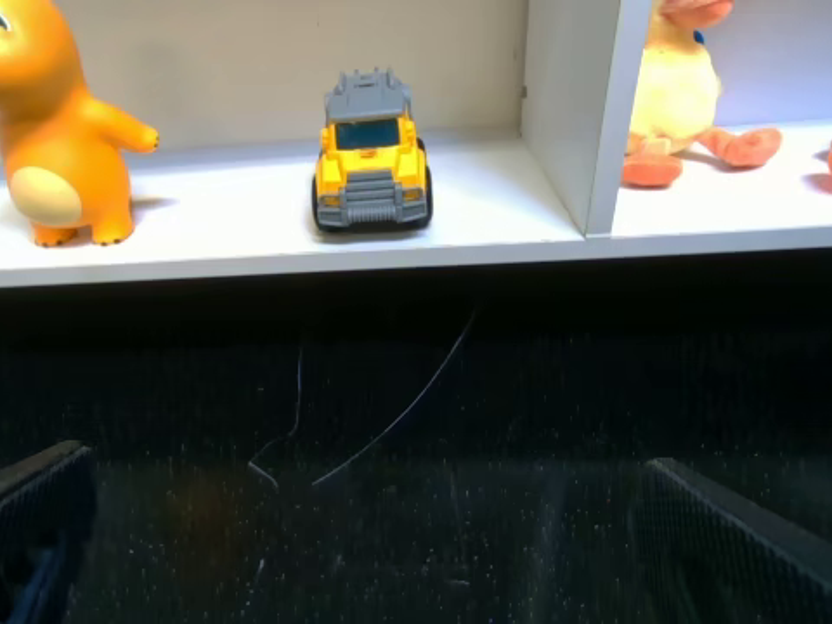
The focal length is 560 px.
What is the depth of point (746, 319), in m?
0.356
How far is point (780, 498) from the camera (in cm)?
25.1
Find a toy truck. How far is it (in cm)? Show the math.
Position in the image: (371, 184)
Edge pixels: (320, 152), (424, 147)
Size in pixels = √((424 − 320)² + (152 − 147)²) = 104 px
Actual size ≈ 5.4 cm
Depth = focal length × actual size / size in pixels = 560 × 5.4 / 104 = 29.1 cm
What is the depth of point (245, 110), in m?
0.456
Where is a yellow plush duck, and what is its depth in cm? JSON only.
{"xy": [680, 84], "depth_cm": 31.6}
